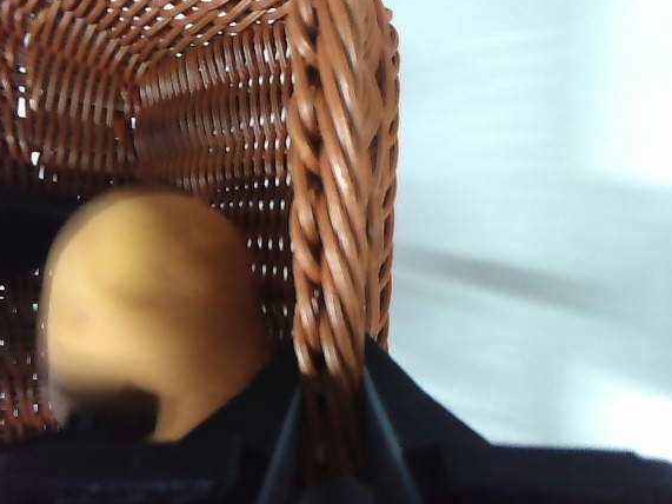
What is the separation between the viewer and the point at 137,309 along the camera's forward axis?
14.2cm

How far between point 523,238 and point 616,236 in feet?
0.118

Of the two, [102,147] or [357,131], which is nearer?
[357,131]

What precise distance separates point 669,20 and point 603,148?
50mm

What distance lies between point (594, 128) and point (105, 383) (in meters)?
0.192

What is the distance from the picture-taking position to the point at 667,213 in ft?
0.614

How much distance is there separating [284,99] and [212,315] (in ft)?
0.278

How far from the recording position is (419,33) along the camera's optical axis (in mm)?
276

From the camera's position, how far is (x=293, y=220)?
10.7 centimetres

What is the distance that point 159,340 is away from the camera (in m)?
0.143

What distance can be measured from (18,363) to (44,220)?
58 millimetres

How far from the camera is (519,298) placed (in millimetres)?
224

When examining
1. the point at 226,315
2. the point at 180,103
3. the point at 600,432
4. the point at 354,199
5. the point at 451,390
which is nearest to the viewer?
the point at 354,199

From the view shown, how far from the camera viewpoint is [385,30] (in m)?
0.124

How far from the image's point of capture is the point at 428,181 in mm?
264

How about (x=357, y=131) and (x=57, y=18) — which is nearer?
(x=357, y=131)

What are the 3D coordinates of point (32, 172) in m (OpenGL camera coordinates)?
(-0.123, 0.032, -0.215)

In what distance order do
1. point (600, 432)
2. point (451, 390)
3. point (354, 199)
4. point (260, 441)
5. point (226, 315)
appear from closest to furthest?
1. point (260, 441)
2. point (354, 199)
3. point (226, 315)
4. point (600, 432)
5. point (451, 390)

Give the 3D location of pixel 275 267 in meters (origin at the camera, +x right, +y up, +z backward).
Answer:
(-0.022, -0.006, -0.193)

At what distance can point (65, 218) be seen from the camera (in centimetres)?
20.1

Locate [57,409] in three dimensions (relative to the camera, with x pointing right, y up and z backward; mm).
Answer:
(-76, -43, -147)

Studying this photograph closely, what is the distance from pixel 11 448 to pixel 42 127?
0.630 ft

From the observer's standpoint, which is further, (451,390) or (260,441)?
(451,390)
